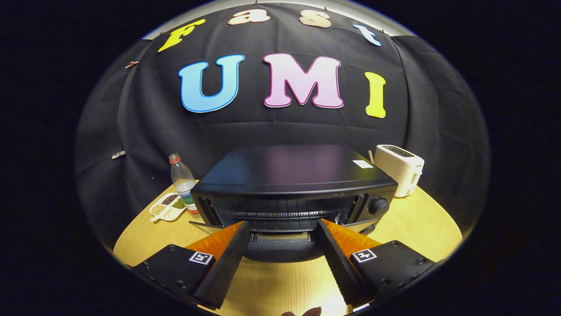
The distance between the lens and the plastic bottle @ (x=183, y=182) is 27.0 centimeters.
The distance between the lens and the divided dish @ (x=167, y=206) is 34.5 centimeters.
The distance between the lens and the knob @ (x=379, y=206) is 17.5 centimeters.
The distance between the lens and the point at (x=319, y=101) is 56.5 centimeters.
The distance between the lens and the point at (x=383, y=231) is 26.4 centimeters.
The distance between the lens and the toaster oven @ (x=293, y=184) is 19.0 centimeters.
